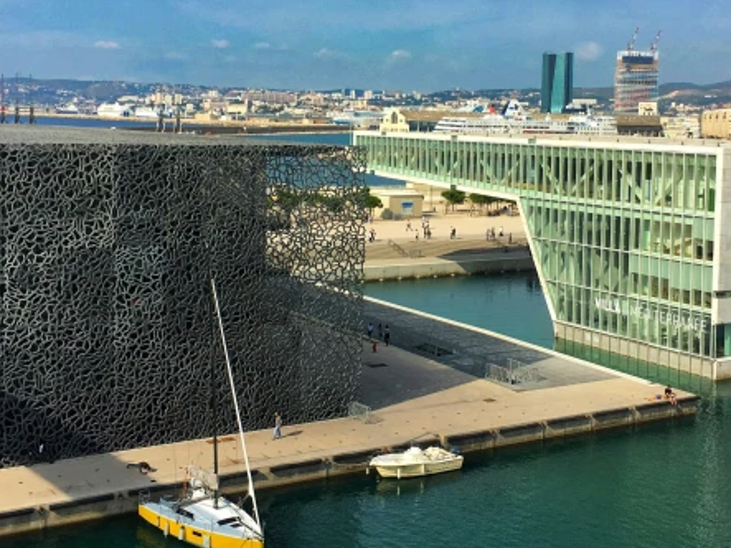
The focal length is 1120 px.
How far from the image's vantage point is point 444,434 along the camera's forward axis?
37.5 metres

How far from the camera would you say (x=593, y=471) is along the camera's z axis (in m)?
36.7

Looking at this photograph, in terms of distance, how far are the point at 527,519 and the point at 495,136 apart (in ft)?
112

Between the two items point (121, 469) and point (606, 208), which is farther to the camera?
point (606, 208)

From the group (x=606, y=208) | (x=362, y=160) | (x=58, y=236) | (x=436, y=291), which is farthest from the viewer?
(x=436, y=291)

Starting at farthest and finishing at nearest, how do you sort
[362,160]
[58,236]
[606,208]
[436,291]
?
[436,291]
[606,208]
[362,160]
[58,236]

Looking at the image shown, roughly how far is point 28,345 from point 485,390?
1795cm

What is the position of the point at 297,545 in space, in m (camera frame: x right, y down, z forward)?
(-1.82, 7.32, 30.50)

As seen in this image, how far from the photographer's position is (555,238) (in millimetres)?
55650

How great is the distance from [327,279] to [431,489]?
8.54 meters

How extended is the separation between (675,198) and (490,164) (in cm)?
1487

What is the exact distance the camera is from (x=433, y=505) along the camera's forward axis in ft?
109

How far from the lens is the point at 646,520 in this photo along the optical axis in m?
32.7

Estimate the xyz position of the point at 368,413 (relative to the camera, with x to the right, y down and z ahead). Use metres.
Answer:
(0.12, 4.94, 39.87)

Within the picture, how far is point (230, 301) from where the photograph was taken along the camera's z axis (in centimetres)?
3664

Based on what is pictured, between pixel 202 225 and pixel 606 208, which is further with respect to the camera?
pixel 606 208

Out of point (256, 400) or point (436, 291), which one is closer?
point (256, 400)

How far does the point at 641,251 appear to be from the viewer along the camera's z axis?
50803 millimetres

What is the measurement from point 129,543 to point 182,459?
4.70m

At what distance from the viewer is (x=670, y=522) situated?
107 ft

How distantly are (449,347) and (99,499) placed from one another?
22.6m

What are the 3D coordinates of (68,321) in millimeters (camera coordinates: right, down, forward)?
(-8905, 1403, 33775)

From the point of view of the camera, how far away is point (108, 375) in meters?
34.5
